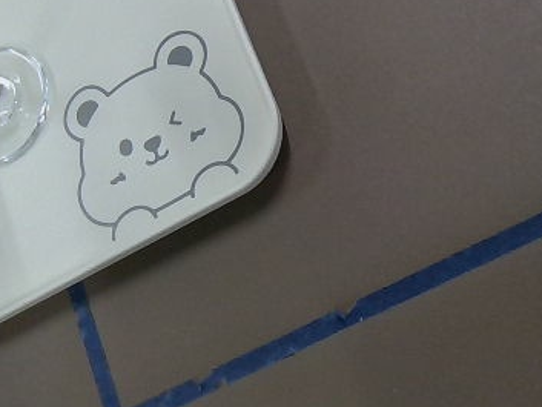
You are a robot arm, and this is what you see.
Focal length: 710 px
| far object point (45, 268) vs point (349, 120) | point (45, 268) |
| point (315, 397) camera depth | 32.7 centimeters |
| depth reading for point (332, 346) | 32.7 centimeters |
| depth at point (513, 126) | 30.8 centimeters |
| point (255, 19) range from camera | 37.4 centimeters |
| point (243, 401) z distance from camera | 34.1 centimeters |
